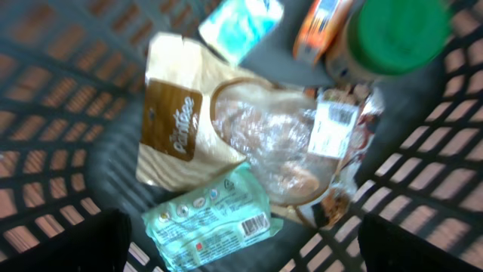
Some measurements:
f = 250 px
[request] Tell me the sideways offset of the small teal packet @ (215,220) relative to the end effector. Round it.
[reply] Left 1 inch.
[request] How far is the orange packet @ (326,17) from my fingertips? Round it.
[reply] Roughly 8 inches.
[request] Is the barcode @ (257,224) left or right of the robot hand?
[reply] Right.
[request] How far is the barcode @ (257,224) from the tool's pointing line, up or down, in the wrist camera image? Round it.
[reply] Down 4 inches.
[request] Depth of the barcode @ (257,224) from the viewer? Round it.
[reply] Roughly 9 inches.
[request] how far is the small teal packet @ (215,220) in front of gripper along the direction its pointing
Round it.
[reply] Roughly 4 inches.
